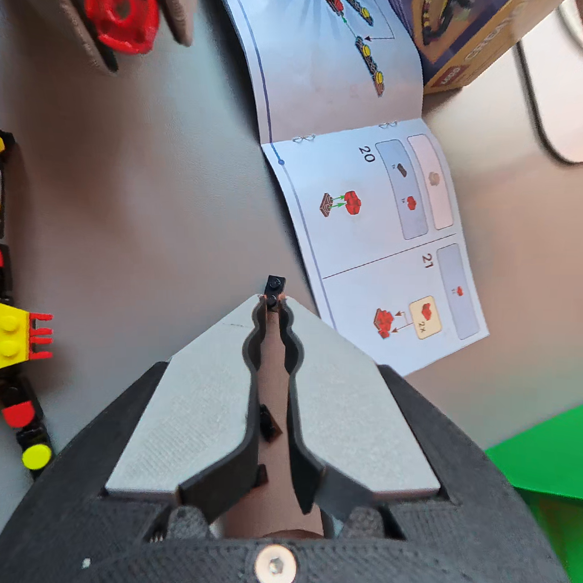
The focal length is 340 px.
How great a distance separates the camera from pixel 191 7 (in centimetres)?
8.6

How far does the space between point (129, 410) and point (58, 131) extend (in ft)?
0.41

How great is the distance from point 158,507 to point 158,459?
10mm

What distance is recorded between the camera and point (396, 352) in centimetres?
18.4

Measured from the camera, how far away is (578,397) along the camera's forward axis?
0.23 m

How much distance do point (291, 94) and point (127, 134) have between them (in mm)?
78

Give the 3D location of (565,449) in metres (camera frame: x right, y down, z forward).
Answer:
(0.135, 0.080, 0.170)

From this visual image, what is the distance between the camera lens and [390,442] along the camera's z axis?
0.07 metres

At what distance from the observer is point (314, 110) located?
18.3cm

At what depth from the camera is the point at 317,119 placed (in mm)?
185

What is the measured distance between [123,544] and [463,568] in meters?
0.05

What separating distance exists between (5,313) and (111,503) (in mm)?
84

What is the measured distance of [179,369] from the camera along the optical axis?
0.294ft

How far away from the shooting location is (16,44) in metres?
0.14

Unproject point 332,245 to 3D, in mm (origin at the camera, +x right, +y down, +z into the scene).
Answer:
(20, -21, 178)

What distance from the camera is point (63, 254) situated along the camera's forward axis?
0.13m

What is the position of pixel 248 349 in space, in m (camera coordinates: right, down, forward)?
(-0.013, 0.018, 0.100)
